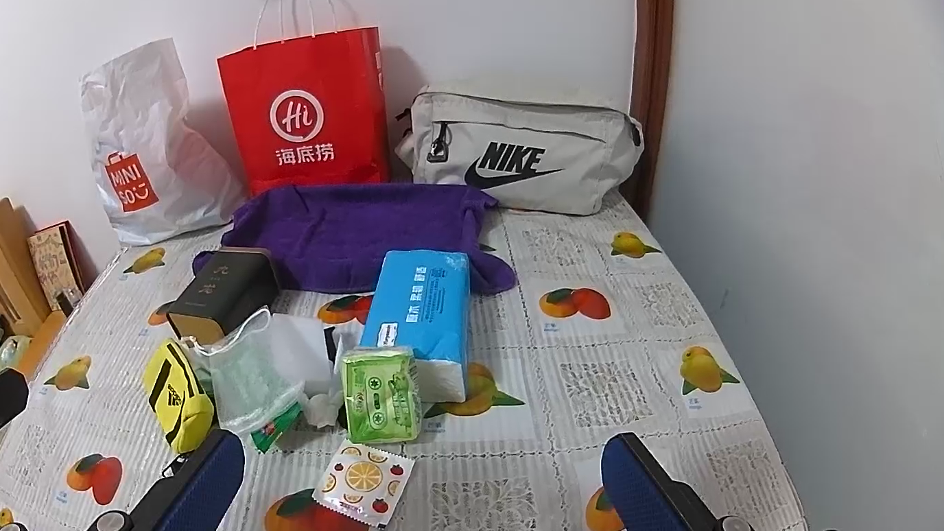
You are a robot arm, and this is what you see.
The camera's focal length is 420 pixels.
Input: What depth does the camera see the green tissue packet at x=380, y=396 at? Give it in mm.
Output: 316 millimetres
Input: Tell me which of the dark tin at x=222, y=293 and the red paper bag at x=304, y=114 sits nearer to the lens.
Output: the dark tin
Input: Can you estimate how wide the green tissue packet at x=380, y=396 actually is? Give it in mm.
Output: 58 millimetres
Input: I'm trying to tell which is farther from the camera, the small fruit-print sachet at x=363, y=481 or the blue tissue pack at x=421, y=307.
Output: the blue tissue pack
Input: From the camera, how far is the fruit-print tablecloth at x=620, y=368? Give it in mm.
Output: 384 millimetres
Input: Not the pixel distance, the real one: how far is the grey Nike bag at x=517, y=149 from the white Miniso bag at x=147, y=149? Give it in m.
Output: 0.545 metres
